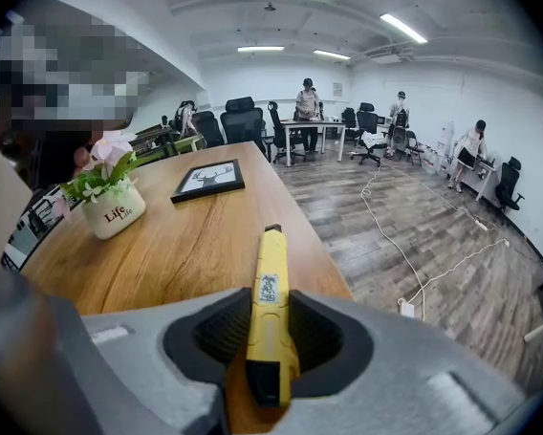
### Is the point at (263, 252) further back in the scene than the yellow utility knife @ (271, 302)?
yep

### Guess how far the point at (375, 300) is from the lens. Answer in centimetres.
~73.7 cm

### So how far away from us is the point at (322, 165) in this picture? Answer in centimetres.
~255.0 cm

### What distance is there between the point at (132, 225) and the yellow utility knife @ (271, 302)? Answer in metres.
~0.294 m

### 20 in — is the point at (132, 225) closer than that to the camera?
yep

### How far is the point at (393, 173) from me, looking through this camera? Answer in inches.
~88.0 in

